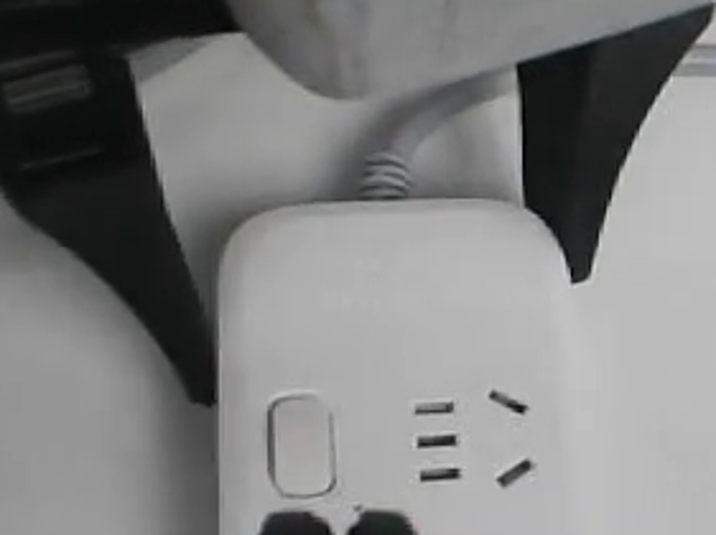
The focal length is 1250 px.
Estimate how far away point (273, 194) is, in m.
0.280
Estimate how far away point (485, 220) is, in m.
0.248
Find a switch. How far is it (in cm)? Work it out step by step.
Position in the image: (301, 444)
Edges: (268, 445), (332, 445)
Size in the image = 332 - 268 = 64 px
Actual size ≈ 1.2 cm
Distance from the camera = focal length * actual size / size in the image = 1250 * 1.2 / 64 = 23.4 cm
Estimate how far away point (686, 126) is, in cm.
28.9
